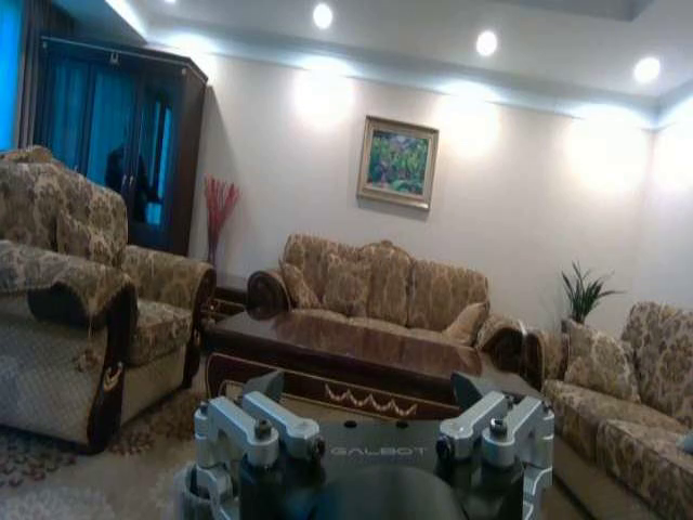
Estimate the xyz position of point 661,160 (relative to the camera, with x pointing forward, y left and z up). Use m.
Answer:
(3.356, -2.967, 0.753)

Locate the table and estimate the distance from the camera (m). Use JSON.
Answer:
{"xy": [337, 351], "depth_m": 1.731}

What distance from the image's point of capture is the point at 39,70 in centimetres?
346.5

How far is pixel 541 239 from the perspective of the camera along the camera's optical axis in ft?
11.710

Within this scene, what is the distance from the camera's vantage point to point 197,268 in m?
2.383

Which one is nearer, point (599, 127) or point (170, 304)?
point (170, 304)

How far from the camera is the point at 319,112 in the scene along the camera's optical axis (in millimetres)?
3712

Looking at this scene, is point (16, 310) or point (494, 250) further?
point (494, 250)

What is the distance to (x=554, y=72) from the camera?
3.355 m

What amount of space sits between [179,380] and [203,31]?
2920 mm

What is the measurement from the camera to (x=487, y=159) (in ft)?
11.823

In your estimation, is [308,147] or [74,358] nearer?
[74,358]

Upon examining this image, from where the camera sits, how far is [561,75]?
3383mm

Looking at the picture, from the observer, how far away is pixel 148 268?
2.357 metres

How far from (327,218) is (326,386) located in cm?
218.1

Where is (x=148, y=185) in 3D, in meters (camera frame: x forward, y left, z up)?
(3.480, 2.017, 0.598)

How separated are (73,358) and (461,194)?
327.6cm

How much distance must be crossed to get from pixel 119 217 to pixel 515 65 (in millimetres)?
3546
